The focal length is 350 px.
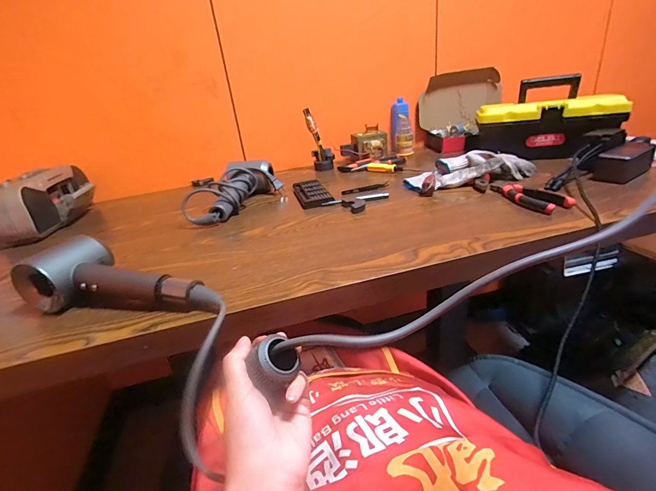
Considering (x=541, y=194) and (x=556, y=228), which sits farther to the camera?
(x=541, y=194)

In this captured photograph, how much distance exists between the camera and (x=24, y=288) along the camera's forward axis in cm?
44.7

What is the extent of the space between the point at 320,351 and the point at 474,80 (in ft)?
3.04

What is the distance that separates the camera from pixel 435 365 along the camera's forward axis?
1032 mm

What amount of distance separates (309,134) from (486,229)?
1.877ft

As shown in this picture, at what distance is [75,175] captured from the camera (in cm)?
82.6

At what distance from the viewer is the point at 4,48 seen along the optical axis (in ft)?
2.45

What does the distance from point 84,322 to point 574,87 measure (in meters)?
1.04

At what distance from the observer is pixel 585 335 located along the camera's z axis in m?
0.98

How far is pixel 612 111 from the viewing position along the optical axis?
716 millimetres

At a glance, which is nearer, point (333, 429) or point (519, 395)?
point (333, 429)

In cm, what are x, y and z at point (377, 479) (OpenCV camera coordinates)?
(3.5, 16.7, 25.0)

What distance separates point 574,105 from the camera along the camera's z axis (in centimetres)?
77.1

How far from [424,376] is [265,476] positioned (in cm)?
32.9

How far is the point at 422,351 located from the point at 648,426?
0.69 metres

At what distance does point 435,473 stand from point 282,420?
113 mm

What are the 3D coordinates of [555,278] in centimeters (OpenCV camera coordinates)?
(73.9, 10.6, 113.9)

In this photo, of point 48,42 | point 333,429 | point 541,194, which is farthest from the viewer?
point 48,42

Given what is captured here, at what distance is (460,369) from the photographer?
588mm

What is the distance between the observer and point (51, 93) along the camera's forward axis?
81.6 cm

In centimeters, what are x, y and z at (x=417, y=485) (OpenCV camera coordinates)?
(6.0, 15.9, 23.3)

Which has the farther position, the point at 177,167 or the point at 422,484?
the point at 177,167

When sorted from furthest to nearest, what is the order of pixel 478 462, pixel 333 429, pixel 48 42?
pixel 48 42, pixel 333 429, pixel 478 462
